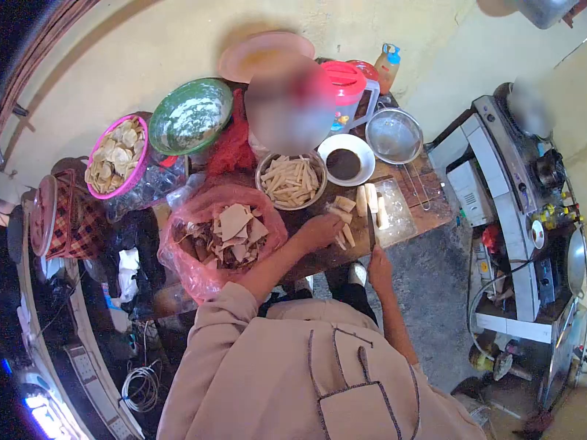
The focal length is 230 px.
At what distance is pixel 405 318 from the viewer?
1.237 meters

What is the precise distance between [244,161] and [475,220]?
1522 mm

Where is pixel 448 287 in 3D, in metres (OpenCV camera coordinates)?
(1.035, 0.466, 1.218)

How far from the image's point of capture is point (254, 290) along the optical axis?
45.7 cm

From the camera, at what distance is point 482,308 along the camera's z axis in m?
1.156

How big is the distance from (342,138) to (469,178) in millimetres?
1172

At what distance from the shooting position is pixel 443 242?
1.276m

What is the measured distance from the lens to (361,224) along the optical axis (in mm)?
584

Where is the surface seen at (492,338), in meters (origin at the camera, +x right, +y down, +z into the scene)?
(1.475, 0.933, 1.031)

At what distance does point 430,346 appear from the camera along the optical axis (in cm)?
117.8

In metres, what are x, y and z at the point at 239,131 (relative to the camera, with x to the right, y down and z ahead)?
(-0.143, -0.223, 0.531)

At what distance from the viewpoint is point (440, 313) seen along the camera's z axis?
120.6 cm

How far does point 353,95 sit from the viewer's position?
45.9cm

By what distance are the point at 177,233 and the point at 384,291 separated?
0.549 m

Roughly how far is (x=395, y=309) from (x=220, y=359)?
0.366 metres

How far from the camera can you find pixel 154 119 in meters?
0.493
